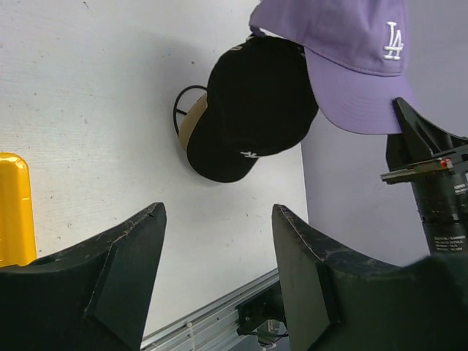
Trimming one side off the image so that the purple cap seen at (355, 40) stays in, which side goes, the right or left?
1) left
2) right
1
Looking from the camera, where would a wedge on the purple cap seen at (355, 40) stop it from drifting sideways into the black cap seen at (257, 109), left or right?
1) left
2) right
1
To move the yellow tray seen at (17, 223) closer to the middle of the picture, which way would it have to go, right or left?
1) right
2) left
1
